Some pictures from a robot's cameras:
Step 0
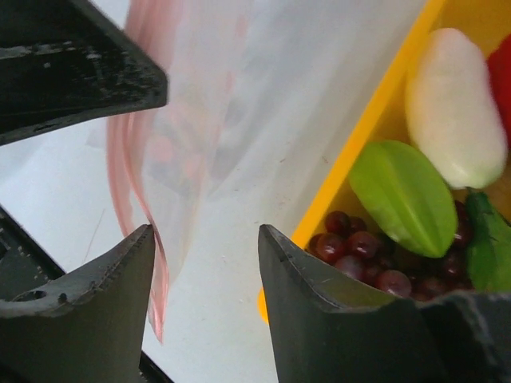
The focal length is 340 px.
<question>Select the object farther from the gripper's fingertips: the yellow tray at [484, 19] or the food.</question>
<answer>The yellow tray</answer>
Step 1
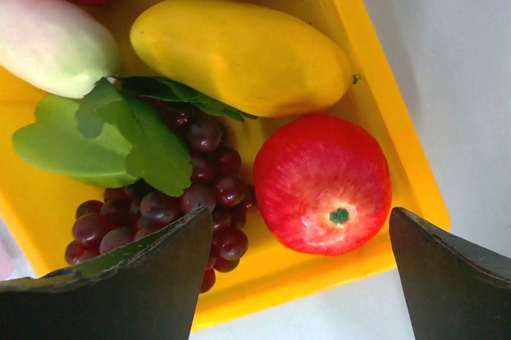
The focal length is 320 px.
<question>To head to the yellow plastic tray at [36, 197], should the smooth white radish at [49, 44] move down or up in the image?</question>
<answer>Down</answer>
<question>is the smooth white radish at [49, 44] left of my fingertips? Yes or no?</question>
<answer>Yes</answer>
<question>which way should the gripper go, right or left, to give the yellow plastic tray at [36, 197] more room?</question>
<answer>Right</answer>
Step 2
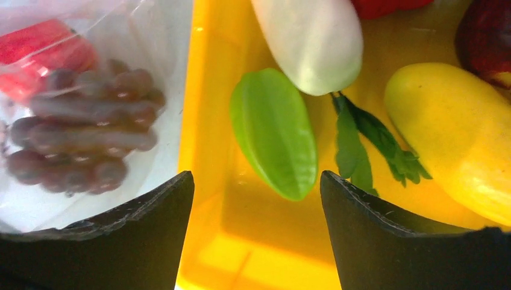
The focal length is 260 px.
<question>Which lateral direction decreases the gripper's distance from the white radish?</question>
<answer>Right</answer>
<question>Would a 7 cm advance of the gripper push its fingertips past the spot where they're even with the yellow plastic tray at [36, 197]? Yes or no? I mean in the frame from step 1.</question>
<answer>Yes</answer>
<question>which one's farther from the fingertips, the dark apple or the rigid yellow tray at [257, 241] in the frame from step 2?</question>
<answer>The dark apple</answer>
